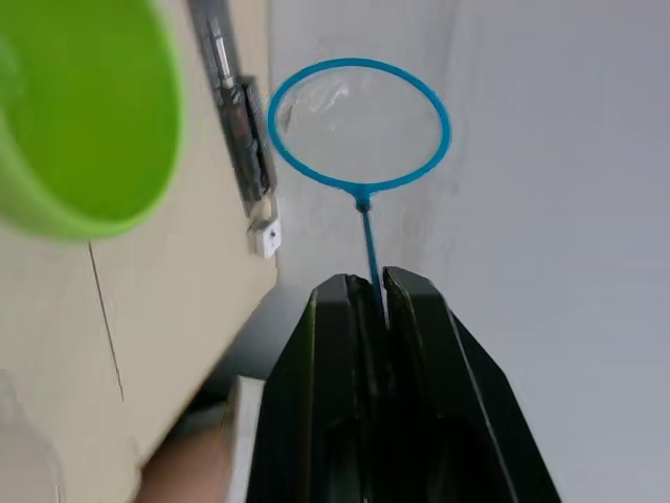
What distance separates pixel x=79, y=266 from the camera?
Approximately 27.0 cm.
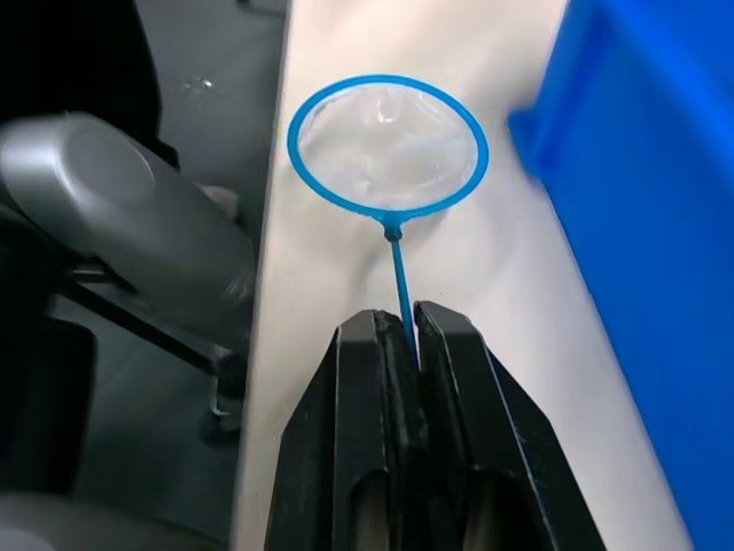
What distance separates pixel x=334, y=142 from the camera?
Approximately 16.4 cm.
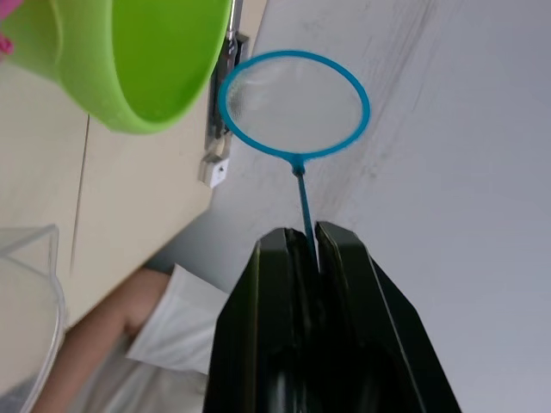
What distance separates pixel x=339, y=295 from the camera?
Approximately 6.6 cm.
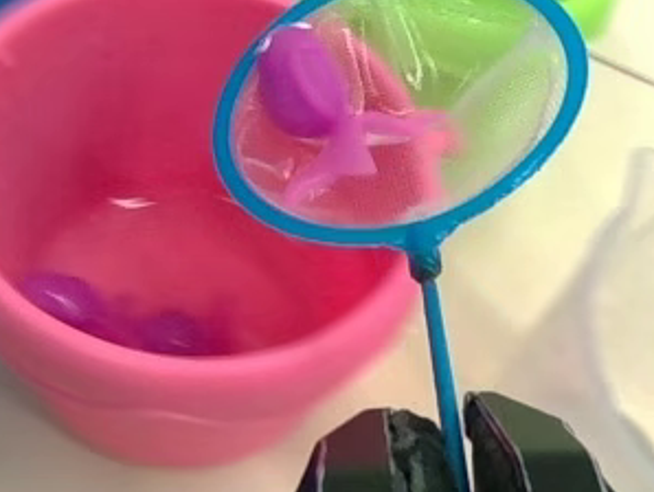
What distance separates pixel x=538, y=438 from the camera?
Approximately 7.5 cm.
